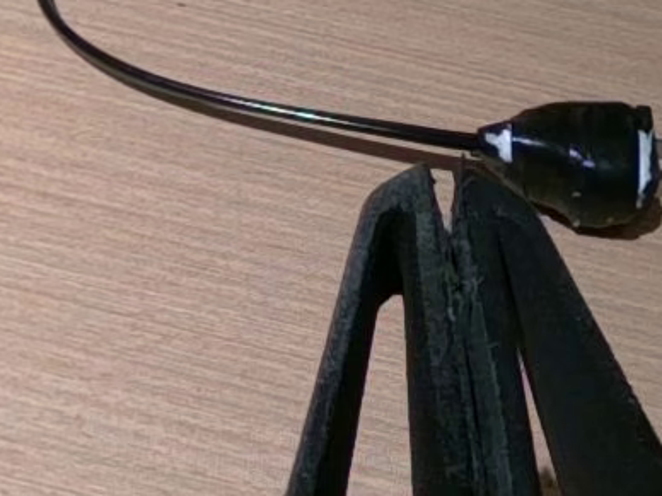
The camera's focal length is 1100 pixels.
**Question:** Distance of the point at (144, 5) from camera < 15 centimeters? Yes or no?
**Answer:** no

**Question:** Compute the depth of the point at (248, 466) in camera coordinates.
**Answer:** The point at (248, 466) is at a depth of 24.0 centimeters.

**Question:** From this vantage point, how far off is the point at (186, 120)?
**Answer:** Relative to the camera, the point at (186, 120) sits at a depth of 28.9 centimeters.

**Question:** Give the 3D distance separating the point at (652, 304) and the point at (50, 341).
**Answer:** distance from the point at (652, 304) to the point at (50, 341) is roughly 14.4 centimeters

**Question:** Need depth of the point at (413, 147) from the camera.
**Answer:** Judging by eye, the point at (413, 147) is 28.9 centimeters from the camera.

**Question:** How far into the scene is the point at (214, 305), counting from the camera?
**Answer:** The image puts the point at (214, 305) at a depth of 25.9 centimeters.

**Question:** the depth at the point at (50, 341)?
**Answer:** The range from the camera to the point at (50, 341) is 25.2 centimeters.

